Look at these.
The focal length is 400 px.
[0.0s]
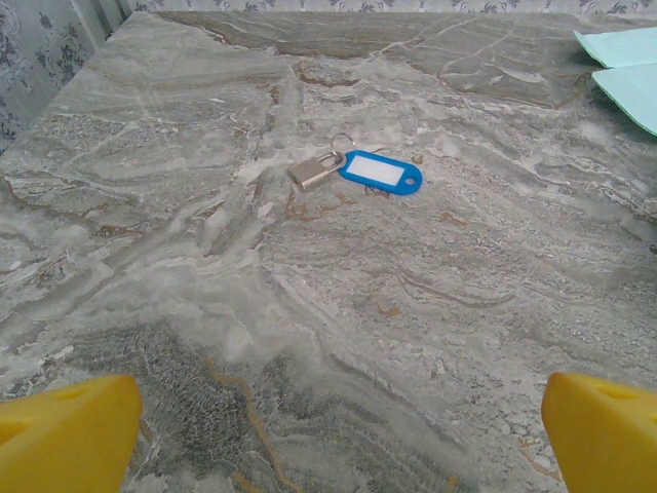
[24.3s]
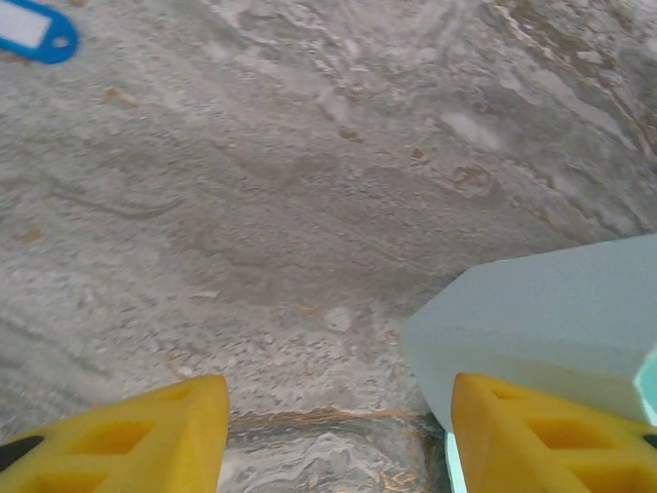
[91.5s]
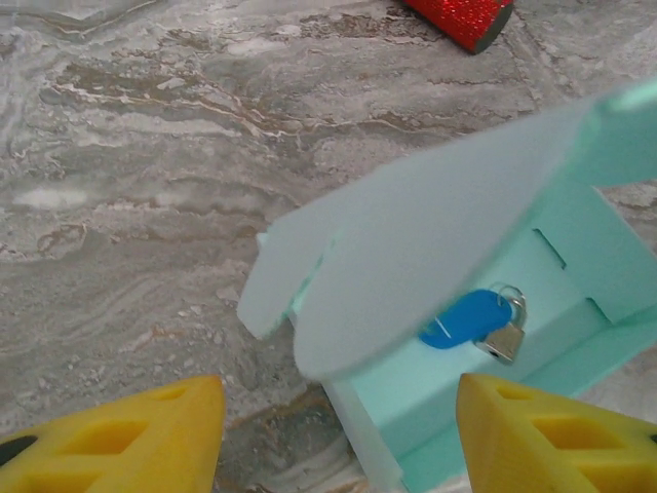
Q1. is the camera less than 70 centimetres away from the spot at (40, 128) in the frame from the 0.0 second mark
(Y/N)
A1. Y

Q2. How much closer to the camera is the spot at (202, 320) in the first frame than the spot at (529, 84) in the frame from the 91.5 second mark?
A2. 11.3 centimetres

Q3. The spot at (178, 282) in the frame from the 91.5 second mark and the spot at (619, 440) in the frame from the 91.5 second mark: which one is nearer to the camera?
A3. the spot at (619, 440) in the frame from the 91.5 second mark

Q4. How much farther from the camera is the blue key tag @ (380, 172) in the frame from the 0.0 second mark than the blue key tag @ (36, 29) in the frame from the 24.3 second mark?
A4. 6.7 centimetres

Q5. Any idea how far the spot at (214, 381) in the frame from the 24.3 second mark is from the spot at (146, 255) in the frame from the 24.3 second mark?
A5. 8.7 centimetres

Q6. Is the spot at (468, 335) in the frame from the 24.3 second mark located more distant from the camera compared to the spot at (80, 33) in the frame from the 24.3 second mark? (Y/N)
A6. N

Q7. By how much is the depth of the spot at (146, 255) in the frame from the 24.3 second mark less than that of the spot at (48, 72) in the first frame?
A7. 18.2 centimetres

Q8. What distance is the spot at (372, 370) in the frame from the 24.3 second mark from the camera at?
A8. 16.6 centimetres

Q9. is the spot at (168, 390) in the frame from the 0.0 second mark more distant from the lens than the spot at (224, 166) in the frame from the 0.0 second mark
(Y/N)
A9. N

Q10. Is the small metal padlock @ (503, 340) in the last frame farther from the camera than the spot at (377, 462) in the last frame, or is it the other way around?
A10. the small metal padlock @ (503, 340) in the last frame

